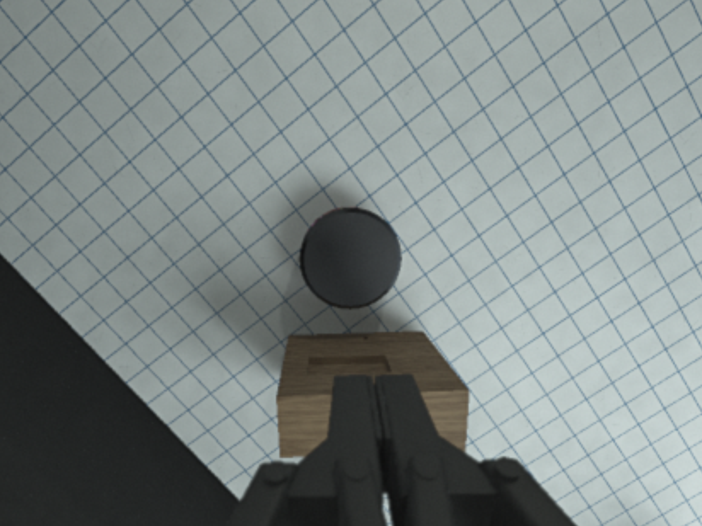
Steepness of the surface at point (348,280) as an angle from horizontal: 0 degrees
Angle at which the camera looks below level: 80 degrees
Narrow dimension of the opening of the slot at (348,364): 3.2cm
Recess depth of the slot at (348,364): 0.7cm
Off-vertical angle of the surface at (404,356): 0 degrees
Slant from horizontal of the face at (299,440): 0 degrees
